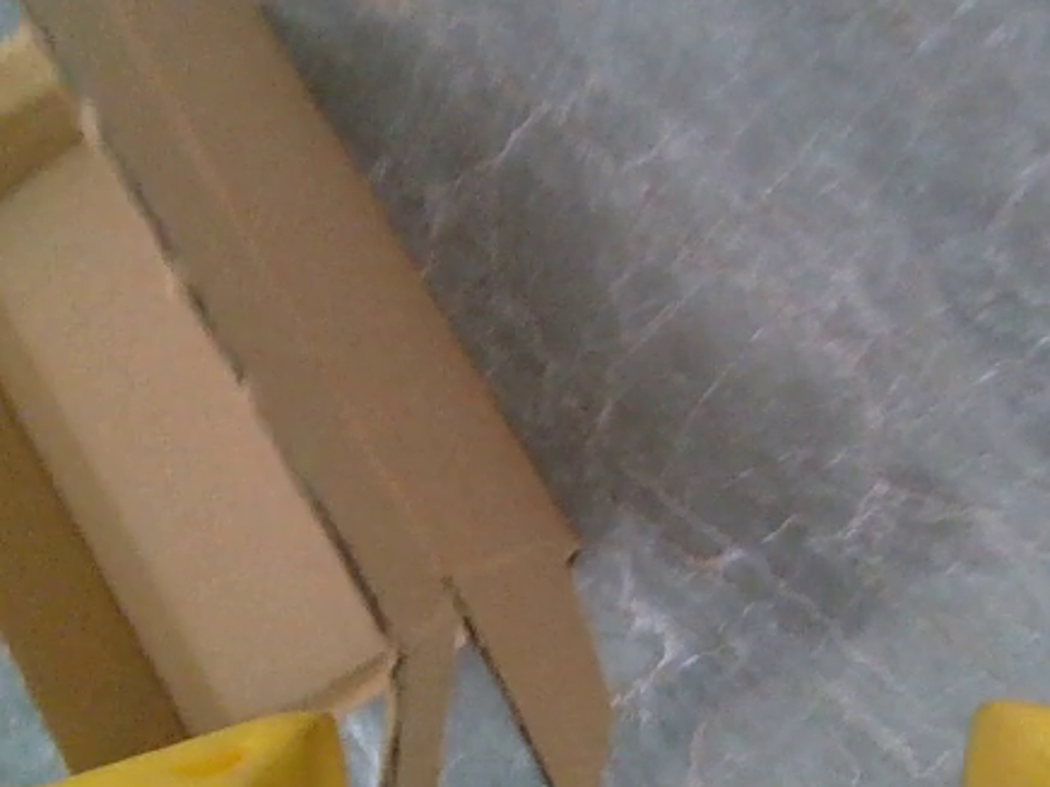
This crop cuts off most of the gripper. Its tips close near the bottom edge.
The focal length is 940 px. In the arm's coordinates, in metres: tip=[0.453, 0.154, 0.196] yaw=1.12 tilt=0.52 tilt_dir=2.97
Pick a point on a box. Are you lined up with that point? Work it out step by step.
Box: pixel (232, 487)
Going straight down, the gripper lands at: (742, 551)
Gap right in the picture ≈ -0.156 m
Gap up in the picture ≈ 0.017 m
Picture right, in the arm's axes = (cos(yaw), sin(yaw)) = (cos(1.12), sin(1.12)) = (0.436, 0.900)
Picture up, in the arm's axes = (-sin(yaw), cos(yaw)) = (-0.900, 0.436)
Move = gap right × picture right + gap up × picture up = -0.156 × (0.436, 0.900) + 0.017 × (-0.900, 0.436) = (-0.083, -0.133) m
Target = tip + move = (0.453, 0.154) + (-0.083, -0.133) = (0.370, 0.021) m
Distance to move = √((-0.083)² + (-0.133)²) = 0.157 m
Lined up (within 0.02 m)? 0.157 ≥ 0.02, so no
